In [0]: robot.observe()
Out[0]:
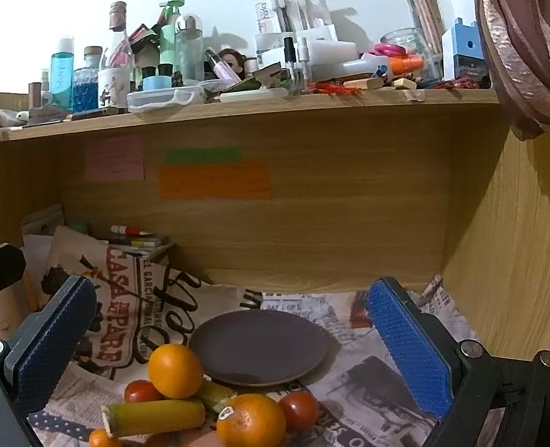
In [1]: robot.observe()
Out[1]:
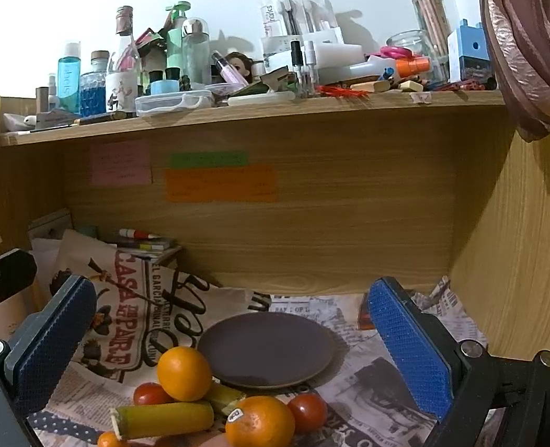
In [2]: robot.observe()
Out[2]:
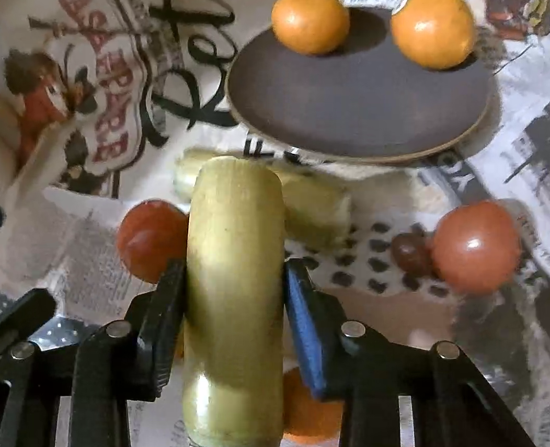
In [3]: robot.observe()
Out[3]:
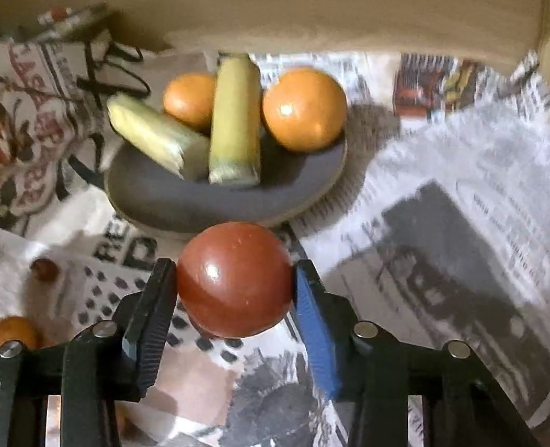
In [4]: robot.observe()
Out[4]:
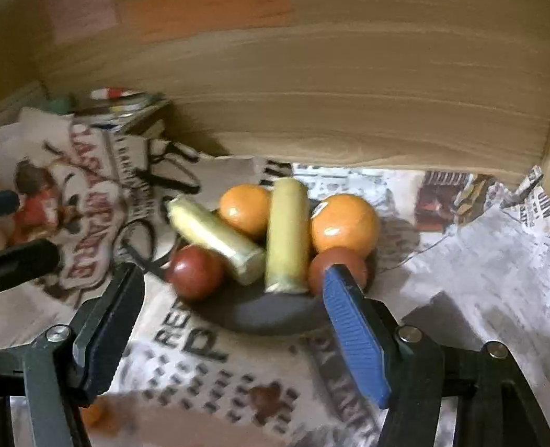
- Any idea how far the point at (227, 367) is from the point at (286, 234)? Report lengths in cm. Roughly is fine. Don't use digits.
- twelve centimetres
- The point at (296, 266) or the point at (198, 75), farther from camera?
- the point at (198, 75)
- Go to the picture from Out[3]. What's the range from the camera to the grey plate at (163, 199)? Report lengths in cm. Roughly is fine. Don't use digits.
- twenty-three centimetres
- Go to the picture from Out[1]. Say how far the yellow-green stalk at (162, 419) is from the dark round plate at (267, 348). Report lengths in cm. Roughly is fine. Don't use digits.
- twenty-two centimetres
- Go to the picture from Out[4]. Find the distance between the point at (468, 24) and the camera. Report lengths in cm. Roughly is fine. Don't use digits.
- twenty-four centimetres
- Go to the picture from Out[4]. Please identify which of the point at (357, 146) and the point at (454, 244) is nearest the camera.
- the point at (454, 244)
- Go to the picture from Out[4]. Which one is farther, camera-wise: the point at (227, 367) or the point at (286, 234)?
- the point at (286, 234)
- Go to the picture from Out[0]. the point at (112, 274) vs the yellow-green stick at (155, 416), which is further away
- the point at (112, 274)
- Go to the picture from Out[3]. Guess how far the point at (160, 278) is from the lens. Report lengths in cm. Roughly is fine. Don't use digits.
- ten centimetres
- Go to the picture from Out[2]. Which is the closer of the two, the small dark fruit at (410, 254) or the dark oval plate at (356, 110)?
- the small dark fruit
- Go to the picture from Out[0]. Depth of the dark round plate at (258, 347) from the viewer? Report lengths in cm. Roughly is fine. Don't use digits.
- forty-six centimetres
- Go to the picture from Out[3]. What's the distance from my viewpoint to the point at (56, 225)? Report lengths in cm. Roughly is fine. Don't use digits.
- twenty-four centimetres
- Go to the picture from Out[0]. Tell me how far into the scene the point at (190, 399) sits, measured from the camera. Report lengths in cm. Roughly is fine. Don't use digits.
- thirty-one centimetres
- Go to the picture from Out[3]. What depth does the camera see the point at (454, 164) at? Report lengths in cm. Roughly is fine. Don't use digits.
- twenty-three centimetres
